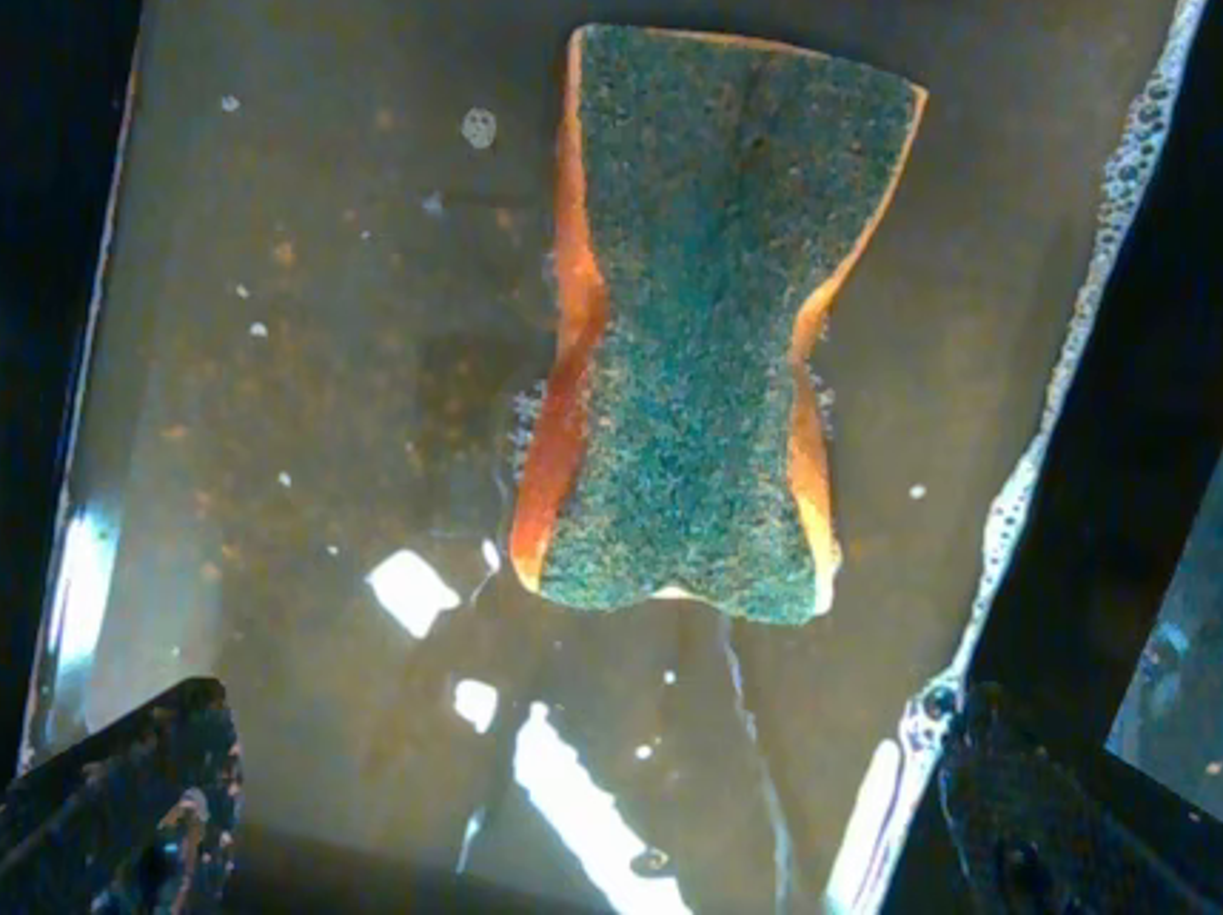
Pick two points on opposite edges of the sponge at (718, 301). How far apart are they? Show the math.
True span ≈ 8.4 cm
Opposite edges: (684, 597), (750, 40)
Span in pixels = √((750 − 684)² + (597 − 40)²) = 561 px
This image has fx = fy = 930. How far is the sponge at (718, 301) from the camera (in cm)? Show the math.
Depth = focal length × true span ÷ span in pixels = 930 × 8.4 ÷ 561 = 13.9 cm
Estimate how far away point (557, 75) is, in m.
0.157
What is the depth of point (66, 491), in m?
0.170
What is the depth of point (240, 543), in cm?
17.3
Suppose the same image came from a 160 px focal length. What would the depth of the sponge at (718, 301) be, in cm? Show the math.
Depth = focal length × true span ÷ span in pixels = 160 × 8.4 ÷ 561 = 2.4 cm
